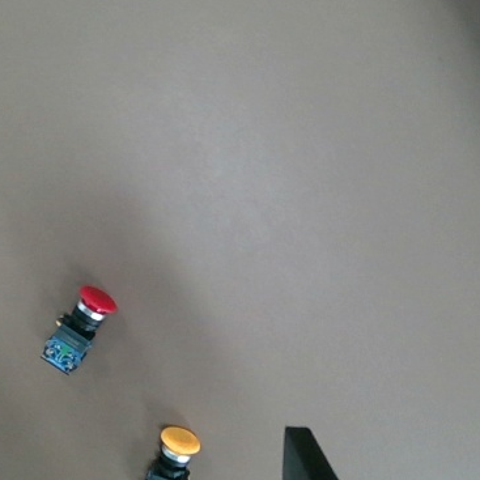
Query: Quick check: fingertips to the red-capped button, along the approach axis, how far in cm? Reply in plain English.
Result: That'd be 30.5 cm.
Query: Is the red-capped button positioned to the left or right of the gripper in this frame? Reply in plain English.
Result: That's left.
